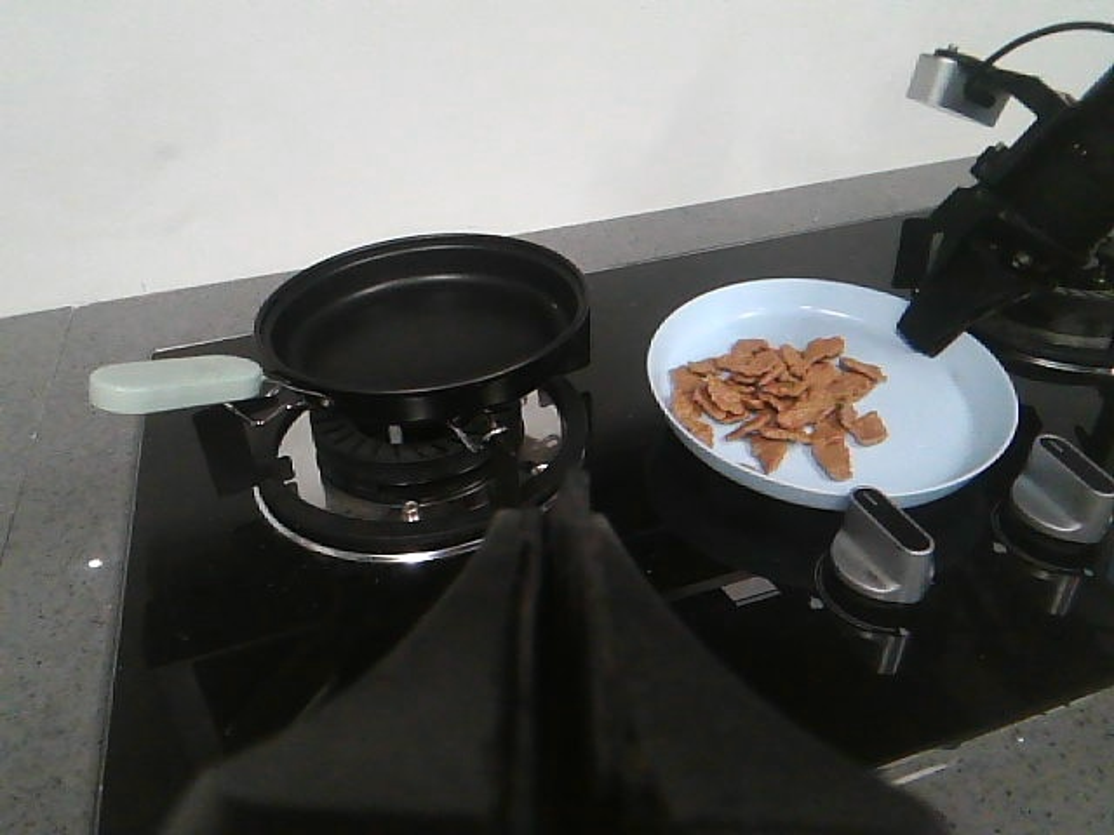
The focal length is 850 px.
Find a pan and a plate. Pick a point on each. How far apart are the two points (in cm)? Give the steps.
Pan: pixel (439, 329), depth ≈ 45.9 cm
Plate: pixel (946, 404), depth ≈ 46.5 cm
Difference across the image ≈ 27.7 cm
Depth difference = 46.5 - 45.9 = 0.6 cm
Total distance = √(difference across the image² + depth difference²) = √(27.7² + 0.6²) = 27.7 cm
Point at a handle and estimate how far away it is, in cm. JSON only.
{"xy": [148, 387], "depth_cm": 33.3}
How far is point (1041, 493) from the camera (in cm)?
38.6
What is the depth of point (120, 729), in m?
0.33
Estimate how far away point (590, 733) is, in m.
0.07
